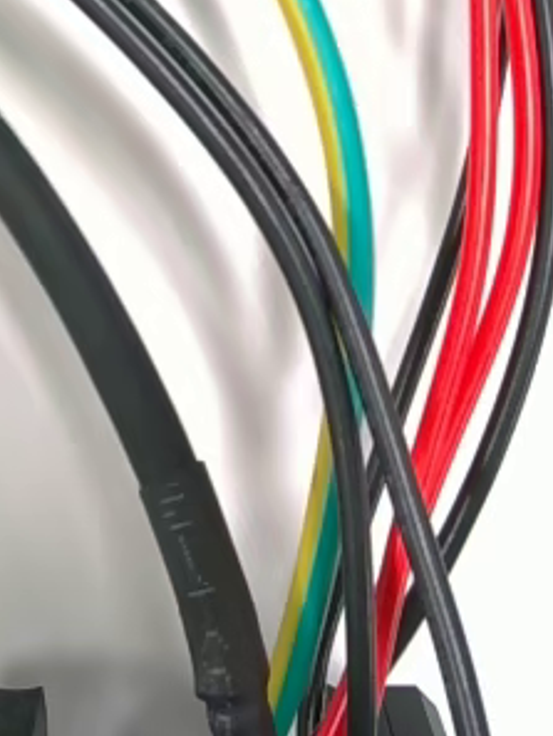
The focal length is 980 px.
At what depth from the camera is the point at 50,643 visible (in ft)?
0.36

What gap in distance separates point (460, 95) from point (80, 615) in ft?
0.23

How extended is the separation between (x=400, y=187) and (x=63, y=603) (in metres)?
0.06

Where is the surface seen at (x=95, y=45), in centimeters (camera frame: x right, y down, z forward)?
(-1.8, -3.3, 9.6)

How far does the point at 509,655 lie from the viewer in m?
0.12

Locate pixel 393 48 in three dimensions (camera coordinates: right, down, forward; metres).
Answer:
(0.012, -0.034, 0.102)

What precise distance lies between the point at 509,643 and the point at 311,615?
0.04m

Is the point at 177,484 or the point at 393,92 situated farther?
the point at 393,92

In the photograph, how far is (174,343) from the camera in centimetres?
10.5

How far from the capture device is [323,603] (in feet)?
0.31

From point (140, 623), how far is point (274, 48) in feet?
0.21

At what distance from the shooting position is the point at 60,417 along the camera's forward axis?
0.340 ft

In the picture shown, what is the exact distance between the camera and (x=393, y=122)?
4.11 inches

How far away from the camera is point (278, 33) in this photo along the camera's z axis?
0.10m

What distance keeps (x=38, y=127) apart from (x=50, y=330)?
0.02 meters

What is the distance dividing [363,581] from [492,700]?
0.147ft

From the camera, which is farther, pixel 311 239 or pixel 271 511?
pixel 271 511

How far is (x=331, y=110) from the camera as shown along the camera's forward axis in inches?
3.61

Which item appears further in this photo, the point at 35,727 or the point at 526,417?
the point at 526,417

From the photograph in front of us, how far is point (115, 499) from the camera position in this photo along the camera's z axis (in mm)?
107

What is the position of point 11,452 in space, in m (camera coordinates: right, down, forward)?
(-0.028, 0.009, 0.103)
